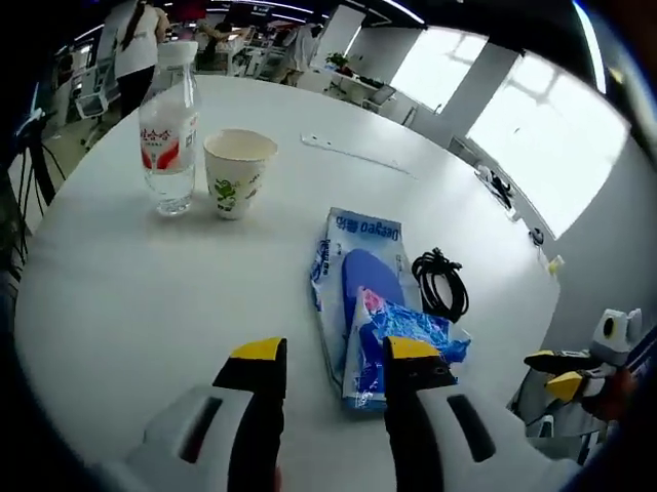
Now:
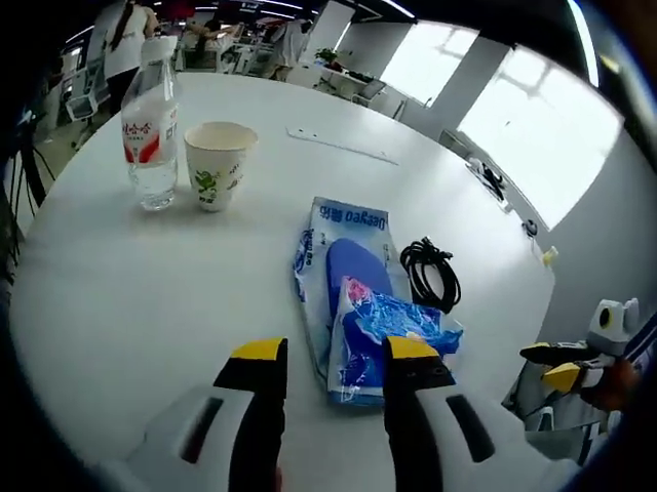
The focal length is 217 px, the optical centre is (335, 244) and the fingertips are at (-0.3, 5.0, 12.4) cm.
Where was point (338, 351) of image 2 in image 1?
[355, 359]
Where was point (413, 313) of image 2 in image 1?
[423, 322]
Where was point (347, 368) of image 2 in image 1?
[362, 375]
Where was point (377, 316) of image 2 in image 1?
[390, 325]
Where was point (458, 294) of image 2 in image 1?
[466, 304]
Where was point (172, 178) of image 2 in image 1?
[190, 185]
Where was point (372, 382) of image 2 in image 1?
[382, 388]
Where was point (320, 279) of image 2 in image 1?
[336, 289]
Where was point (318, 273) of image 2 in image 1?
[334, 282]
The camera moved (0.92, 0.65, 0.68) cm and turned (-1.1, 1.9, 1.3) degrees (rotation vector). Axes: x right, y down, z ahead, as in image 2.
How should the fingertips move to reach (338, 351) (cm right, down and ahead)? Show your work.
In image 1: (355, 359)
Lens distortion: too large to triangulate
Estimated depth ≈ 13.5 cm
Right of the camera ≈ 0.2 cm
Down from the camera ≈ 7.3 cm
From the fingertips = (right, down, depth) − fingertips = (0.2, 7.3, 13.5) − (-0.3, 5.0, 12.4) = (0.5, 2.3, 1.1) cm
If I closed now, would that point be between the fingertips? no
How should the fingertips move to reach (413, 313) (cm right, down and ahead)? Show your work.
In image 1: (423, 322)
Lens distortion: small
With the camera's turn undone = (423, 322) rotated by (1.1, -1.9, -1.3) degrees = (416, 314)
Disparity in x = 416 − 413 = 3 px, too small to triangulate
Estimated depth ≈ 20.1 cm
Right of the camera ≈ 7.8 cm
Down from the camera ≈ 7.0 cm
From the fingertips = (right, down, depth) − fingertips = (7.8, 7.0, 20.1) − (-0.3, 5.0, 12.4) = (8.1, 2.0, 7.7) cm
If I closed now, would that point be between the fingertips? no
